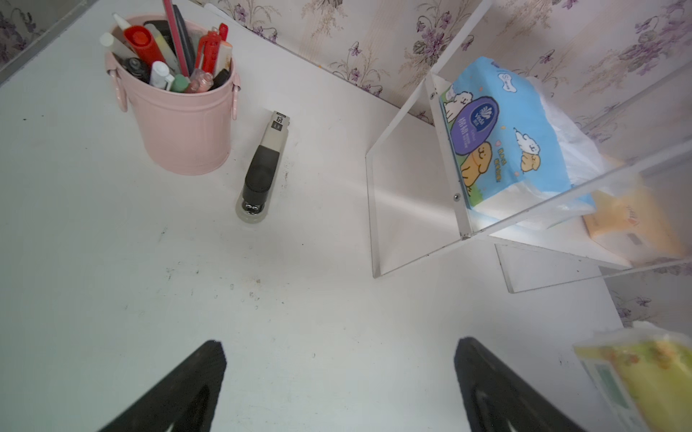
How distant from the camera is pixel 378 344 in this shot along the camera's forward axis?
11.80 inches

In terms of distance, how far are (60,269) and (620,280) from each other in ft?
3.54

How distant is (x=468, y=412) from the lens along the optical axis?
88 mm

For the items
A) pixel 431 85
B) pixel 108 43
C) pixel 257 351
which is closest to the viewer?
pixel 108 43

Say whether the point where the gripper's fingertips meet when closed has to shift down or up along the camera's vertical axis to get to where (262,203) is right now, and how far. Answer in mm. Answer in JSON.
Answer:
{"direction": "up", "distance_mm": 61}

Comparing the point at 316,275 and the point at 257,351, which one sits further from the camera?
the point at 316,275

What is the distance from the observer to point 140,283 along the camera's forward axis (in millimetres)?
229

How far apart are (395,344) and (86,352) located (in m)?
0.30

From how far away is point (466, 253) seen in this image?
0.43 meters

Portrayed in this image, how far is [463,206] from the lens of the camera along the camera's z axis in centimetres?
21.6

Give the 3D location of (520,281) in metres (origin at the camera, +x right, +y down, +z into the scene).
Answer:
(0.343, 0.122, 0.463)

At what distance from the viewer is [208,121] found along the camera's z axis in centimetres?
23.5

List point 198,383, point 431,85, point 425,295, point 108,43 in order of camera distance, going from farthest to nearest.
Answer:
point 425,295
point 431,85
point 108,43
point 198,383

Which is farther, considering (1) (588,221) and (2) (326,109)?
(2) (326,109)

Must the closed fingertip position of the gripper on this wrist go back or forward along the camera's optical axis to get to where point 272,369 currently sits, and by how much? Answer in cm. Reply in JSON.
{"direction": "forward", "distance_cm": 15.0}

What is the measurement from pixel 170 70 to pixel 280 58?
0.28m

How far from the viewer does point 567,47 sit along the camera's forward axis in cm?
44.1

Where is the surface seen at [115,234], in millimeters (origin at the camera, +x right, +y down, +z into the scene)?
(-221, 20, 236)

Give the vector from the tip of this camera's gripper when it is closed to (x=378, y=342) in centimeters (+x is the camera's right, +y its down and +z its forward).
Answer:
(4.6, 10.1, 20.6)

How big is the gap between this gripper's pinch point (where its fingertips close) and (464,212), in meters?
0.17

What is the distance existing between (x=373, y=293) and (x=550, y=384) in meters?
0.34

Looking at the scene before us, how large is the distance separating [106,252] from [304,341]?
0.684ft

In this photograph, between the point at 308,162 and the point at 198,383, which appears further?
the point at 308,162

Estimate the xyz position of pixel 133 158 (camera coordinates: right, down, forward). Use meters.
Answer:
(-0.232, -0.057, 0.270)

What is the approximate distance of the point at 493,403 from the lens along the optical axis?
0.241 feet

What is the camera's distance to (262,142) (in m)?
0.29
